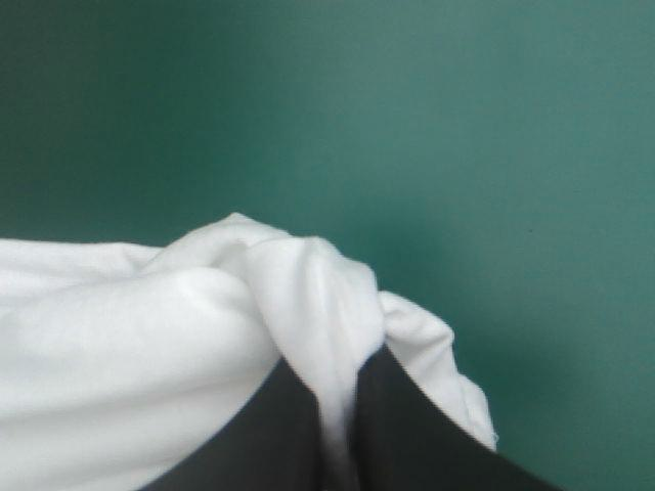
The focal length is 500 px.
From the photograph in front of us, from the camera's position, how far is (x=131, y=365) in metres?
0.129

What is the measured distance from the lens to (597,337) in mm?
141

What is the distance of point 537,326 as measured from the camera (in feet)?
0.469

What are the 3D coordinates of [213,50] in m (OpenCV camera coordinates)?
(-0.035, -0.053, 0.158)

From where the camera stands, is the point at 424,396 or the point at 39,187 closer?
the point at 424,396

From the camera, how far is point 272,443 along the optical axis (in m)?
0.070

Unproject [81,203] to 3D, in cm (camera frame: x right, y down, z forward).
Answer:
(-7.7, -0.6, 16.1)

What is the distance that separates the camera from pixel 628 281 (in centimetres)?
14.1

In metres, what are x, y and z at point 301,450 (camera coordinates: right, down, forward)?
(-0.003, 0.031, 0.068)

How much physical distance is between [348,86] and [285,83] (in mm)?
19

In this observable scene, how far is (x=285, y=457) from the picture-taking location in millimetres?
66

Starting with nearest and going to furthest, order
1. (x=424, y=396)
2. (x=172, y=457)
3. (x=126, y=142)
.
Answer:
(x=424, y=396), (x=172, y=457), (x=126, y=142)

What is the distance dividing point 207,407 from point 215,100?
89 mm

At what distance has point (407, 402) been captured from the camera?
3.21 inches

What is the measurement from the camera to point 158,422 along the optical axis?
0.129 metres

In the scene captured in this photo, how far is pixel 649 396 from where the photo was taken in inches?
5.47

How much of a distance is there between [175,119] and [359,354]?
3.92 inches

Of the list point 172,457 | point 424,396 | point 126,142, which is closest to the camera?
point 424,396

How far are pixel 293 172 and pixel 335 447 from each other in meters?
0.085

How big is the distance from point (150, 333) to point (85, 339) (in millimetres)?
18

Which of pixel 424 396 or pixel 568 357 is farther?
pixel 568 357

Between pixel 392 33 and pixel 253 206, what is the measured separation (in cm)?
6.7

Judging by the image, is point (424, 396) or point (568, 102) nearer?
point (424, 396)
